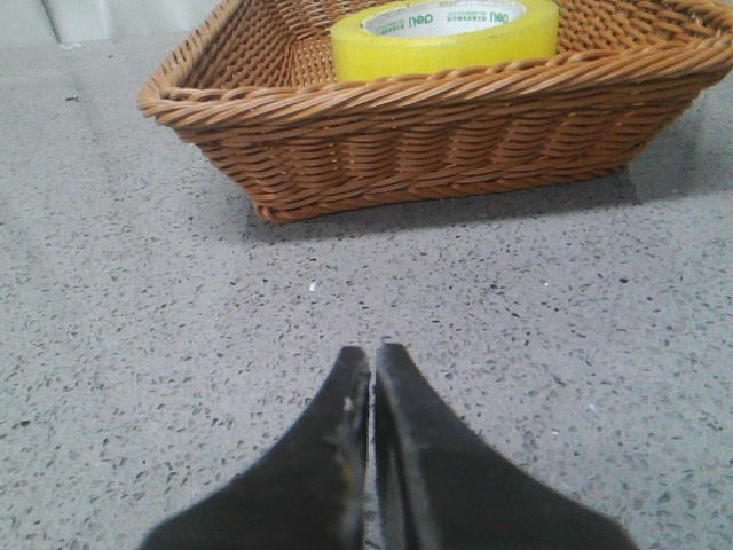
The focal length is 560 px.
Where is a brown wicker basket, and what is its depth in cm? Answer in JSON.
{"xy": [314, 146], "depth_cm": 21.8}
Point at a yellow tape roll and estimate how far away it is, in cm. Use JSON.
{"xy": [482, 31], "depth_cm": 24.5}
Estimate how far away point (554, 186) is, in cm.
26.0
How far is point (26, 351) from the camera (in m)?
0.210
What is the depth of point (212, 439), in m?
0.167
